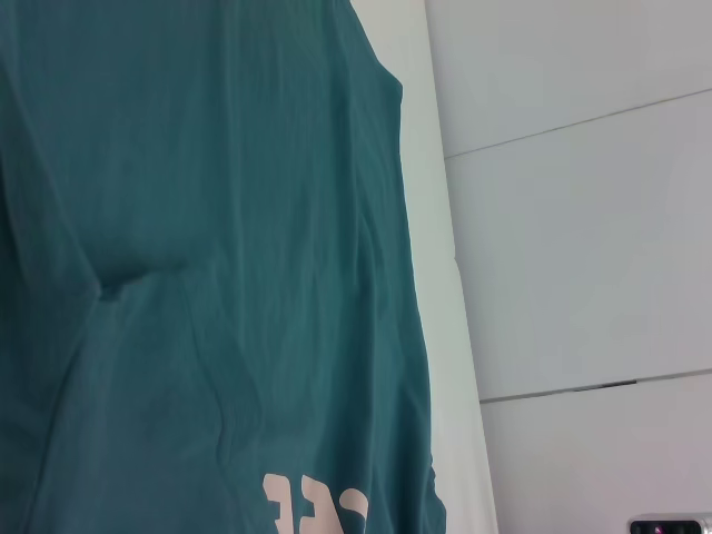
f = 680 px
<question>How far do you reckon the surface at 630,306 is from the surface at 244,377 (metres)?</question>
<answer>About 0.738 m, straight-line.</answer>
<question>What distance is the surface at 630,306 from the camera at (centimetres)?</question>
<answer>About 89.7 cm.</answer>
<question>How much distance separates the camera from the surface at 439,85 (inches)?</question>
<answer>About 42.6 in.</answer>
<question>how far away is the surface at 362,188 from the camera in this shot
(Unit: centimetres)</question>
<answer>It's 55.8 cm away.</answer>
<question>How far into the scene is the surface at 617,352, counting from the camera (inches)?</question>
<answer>That's 35.0 in.</answer>
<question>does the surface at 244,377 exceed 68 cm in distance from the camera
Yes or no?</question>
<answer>No.</answer>
